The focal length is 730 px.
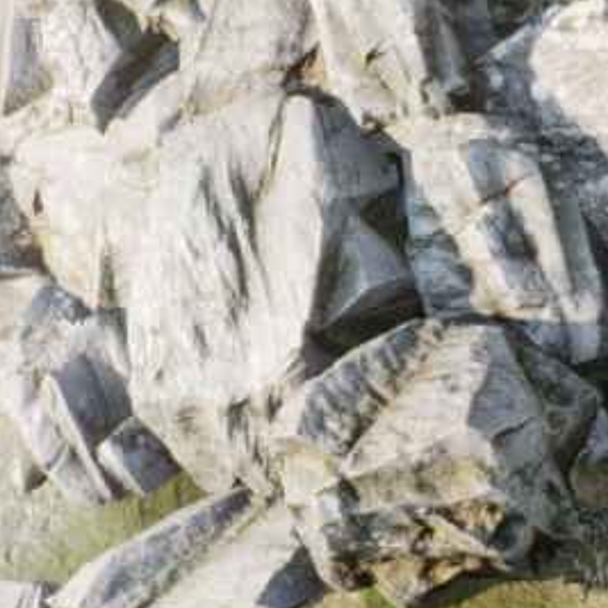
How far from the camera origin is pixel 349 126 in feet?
40.8

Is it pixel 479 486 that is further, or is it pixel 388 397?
pixel 388 397

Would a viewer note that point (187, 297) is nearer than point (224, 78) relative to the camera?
Yes

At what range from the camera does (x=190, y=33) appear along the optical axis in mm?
13960

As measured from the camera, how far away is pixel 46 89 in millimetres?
16878

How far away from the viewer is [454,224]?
36.3 feet

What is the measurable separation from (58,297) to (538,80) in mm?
10482

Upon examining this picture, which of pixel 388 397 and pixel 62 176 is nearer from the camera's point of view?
pixel 388 397

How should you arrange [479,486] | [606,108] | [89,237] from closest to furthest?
1. [479,486]
2. [606,108]
3. [89,237]

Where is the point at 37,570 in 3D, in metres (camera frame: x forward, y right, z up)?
(13.58, -5.17, -5.11)

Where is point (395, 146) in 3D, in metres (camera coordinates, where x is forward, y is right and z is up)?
(11.97, 1.36, 2.55)

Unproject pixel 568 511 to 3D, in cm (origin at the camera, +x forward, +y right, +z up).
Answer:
(947, 302, -242)

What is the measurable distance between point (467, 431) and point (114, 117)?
10.6 metres

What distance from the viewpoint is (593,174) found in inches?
424

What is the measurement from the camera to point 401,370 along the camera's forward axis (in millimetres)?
10155

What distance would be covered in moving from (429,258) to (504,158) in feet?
5.73

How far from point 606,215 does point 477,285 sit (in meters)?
1.91

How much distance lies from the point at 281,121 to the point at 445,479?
266 inches

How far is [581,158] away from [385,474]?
5257 mm

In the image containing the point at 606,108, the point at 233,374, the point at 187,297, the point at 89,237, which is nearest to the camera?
the point at 606,108

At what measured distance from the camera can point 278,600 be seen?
10418 mm

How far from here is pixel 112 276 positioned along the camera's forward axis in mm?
15246

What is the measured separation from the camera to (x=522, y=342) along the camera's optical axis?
10374mm
